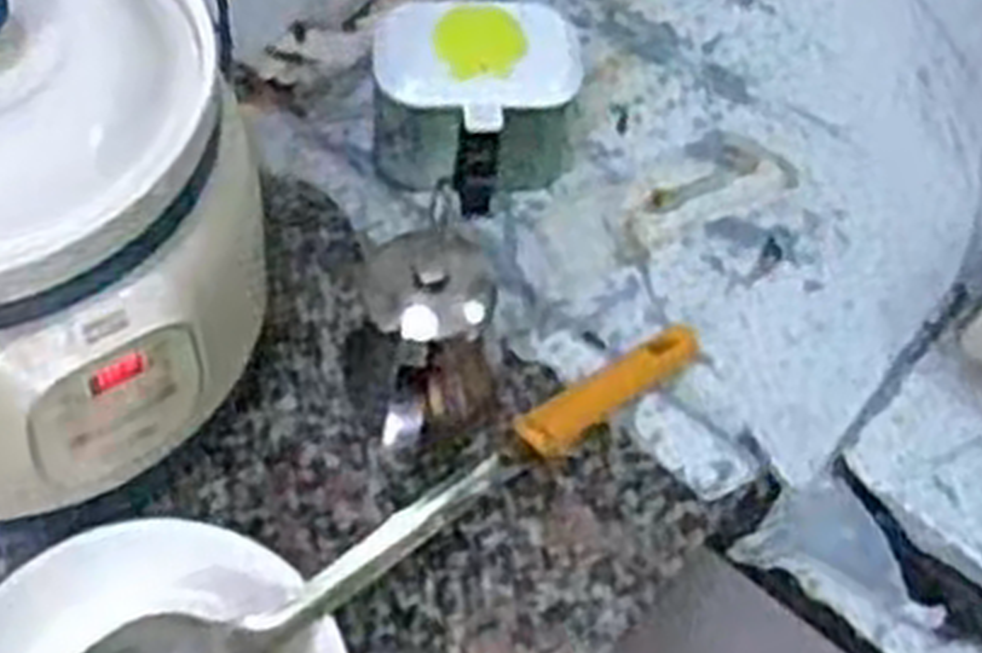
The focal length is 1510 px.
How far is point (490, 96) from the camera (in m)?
0.815
